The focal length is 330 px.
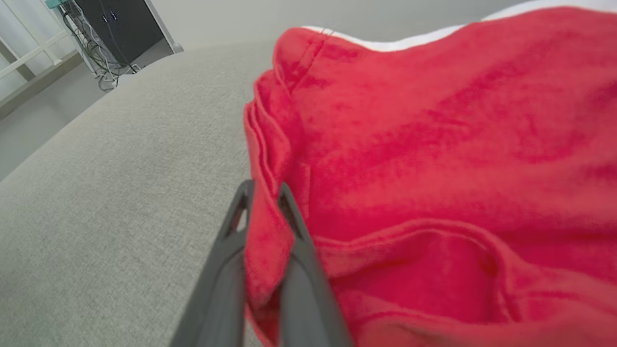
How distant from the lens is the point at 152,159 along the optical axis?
0.28 meters

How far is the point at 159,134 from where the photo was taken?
31.3 cm

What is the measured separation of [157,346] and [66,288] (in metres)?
0.10

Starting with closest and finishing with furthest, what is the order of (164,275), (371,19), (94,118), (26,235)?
1. (164,275)
2. (26,235)
3. (94,118)
4. (371,19)

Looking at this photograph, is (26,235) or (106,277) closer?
(106,277)

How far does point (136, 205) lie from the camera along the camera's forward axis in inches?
9.37

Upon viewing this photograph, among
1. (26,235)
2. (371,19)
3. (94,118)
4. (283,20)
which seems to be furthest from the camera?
(283,20)

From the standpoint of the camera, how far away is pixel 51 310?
0.634 ft

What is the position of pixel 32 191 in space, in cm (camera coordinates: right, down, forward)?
(-29.4, 2.0, 31.1)

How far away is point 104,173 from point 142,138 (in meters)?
0.05

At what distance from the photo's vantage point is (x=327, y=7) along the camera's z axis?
2.237 feet

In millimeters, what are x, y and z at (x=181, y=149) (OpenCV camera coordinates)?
(-112, -21, 277)

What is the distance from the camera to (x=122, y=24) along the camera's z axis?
1.69 metres

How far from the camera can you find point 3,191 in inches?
13.31

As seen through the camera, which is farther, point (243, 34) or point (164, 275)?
point (243, 34)

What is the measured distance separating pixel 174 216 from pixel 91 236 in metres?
0.07

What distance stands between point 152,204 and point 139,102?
0.24 meters

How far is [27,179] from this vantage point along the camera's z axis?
1.112 ft

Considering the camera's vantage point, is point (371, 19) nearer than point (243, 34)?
Yes

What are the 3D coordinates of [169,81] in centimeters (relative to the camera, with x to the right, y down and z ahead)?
(-19.9, -13.3, 44.6)

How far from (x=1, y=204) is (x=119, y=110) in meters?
0.18

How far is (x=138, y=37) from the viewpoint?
5.878ft

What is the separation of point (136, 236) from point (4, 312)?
11.7 centimetres
